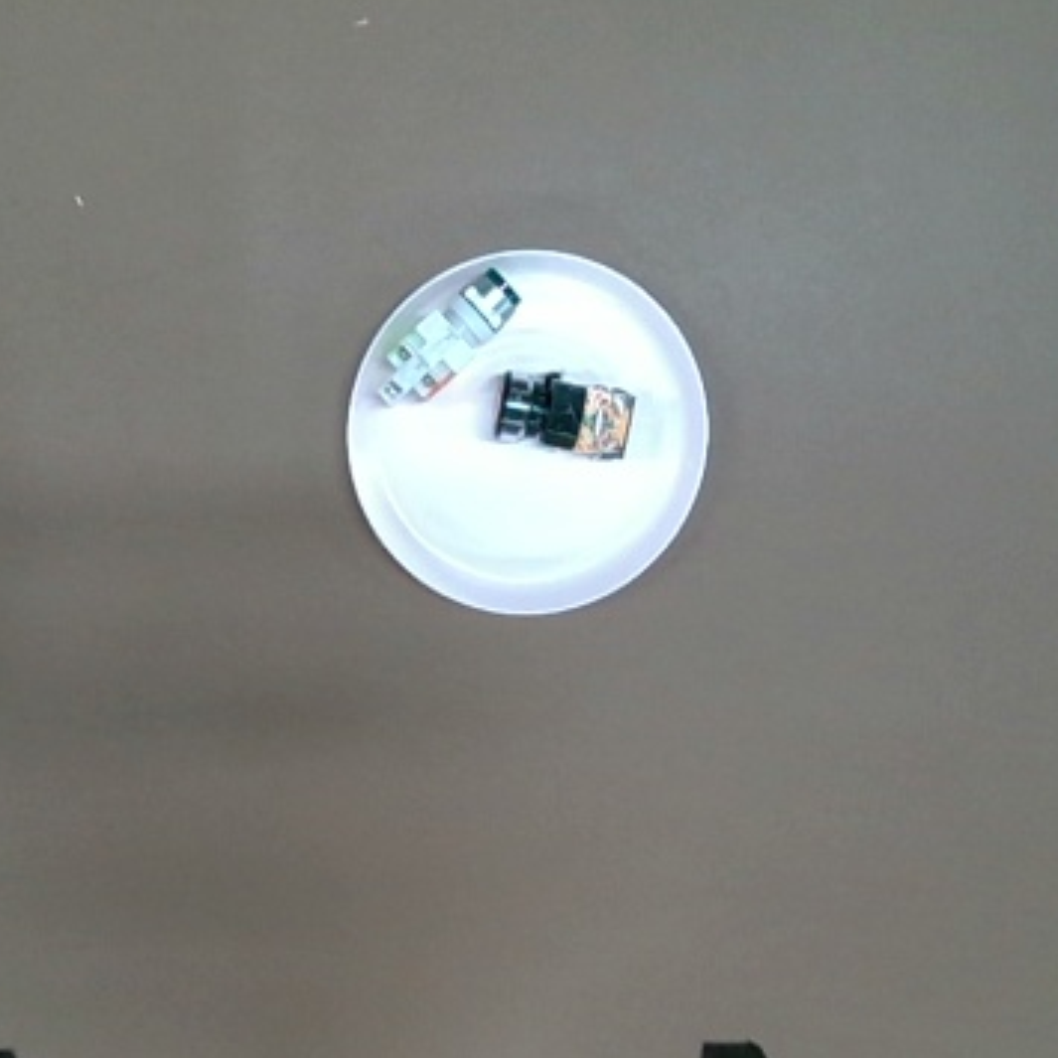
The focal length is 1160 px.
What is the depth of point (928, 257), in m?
0.578
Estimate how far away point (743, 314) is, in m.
0.589
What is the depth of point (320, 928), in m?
0.677
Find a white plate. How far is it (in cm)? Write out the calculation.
Pixel: (526, 526)
Endpoints: (399, 560), (654, 305)
Apparent size = √((654 - 399)² + (560 - 305)²) = 361 px
Physical size ≈ 18.3 cm
Depth = focal length · physical size / apparent size = 1160 · 18.3 / 361 = 58.8 cm
